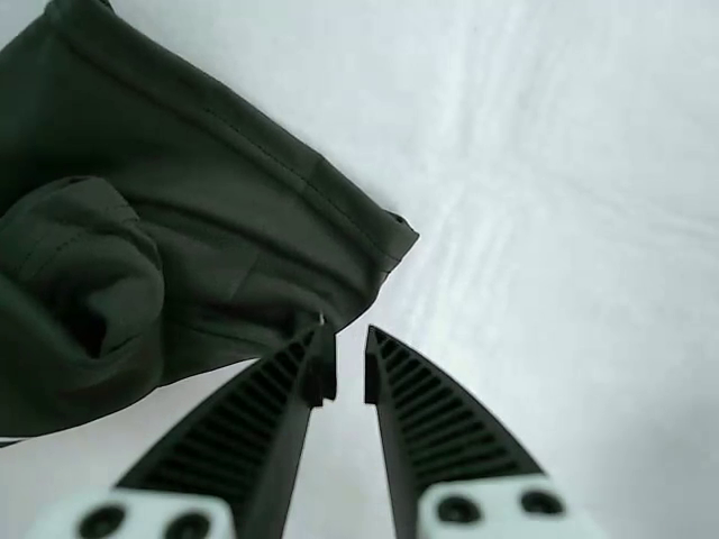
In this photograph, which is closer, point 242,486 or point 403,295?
point 242,486

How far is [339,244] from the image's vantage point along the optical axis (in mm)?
193

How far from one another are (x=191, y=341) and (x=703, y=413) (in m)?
0.229

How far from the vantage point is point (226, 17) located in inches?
7.02

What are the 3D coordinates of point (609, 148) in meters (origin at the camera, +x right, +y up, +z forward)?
(0.094, 0.046, 0.192)

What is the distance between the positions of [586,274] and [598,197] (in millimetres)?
32

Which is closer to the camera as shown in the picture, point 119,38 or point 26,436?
point 119,38

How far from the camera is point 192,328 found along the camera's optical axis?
0.666ft

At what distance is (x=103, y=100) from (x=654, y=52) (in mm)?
192

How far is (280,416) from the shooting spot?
100 millimetres

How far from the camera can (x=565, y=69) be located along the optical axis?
183mm

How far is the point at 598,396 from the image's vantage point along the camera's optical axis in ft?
0.751

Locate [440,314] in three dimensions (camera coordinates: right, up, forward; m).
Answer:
(0.035, -0.019, 0.216)

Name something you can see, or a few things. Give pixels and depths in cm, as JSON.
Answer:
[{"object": "crumpled dark green shirt", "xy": [170, 248], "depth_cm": 19.2}]

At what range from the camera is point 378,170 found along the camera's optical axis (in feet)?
0.641

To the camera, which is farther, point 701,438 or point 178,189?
point 701,438

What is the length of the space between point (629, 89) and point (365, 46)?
97 mm

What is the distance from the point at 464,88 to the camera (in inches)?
7.29
